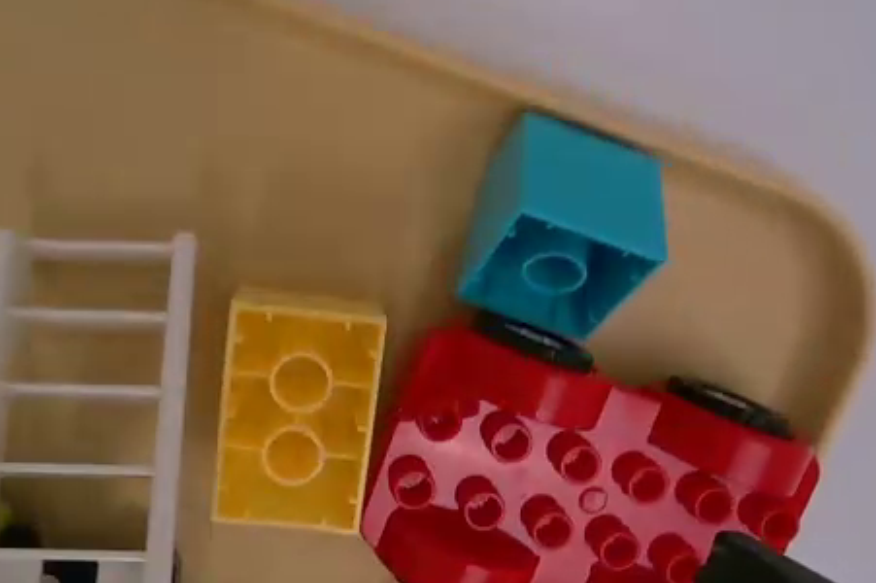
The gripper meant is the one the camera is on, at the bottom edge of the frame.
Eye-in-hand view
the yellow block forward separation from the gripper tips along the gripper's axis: 3 inches
